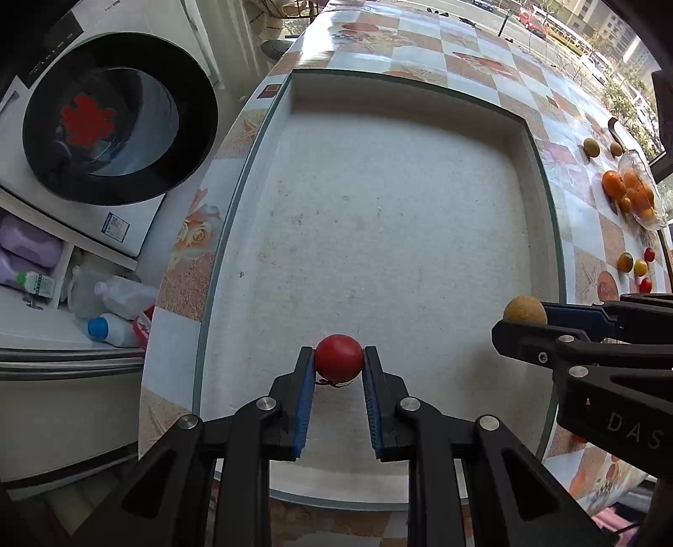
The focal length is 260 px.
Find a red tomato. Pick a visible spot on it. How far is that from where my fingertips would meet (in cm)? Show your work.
Where the fingertips would meet: pixel (338, 355), depth ≈ 13.1 cm
Red tomato: pixel (340, 361), depth ≈ 10.5 cm
Ahead = object depth - fingertip depth = 10.5 - 13.1 = -2.6 cm
Right of the fingertips ≈ 0.1 cm
Down from the fingertips ≈ -0.4 cm
Straight-line distance = √(ahead² + right² + down²) = √((-2.6)² + 0.1² + (-0.4)²) = 2.6 cm
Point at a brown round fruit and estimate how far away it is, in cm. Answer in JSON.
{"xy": [524, 308], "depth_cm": 10.8}
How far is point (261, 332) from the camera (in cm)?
14.8
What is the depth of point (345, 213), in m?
0.16
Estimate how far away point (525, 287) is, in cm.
15.3
